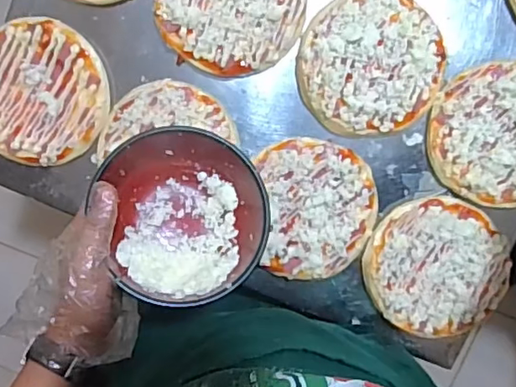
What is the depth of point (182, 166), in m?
0.435
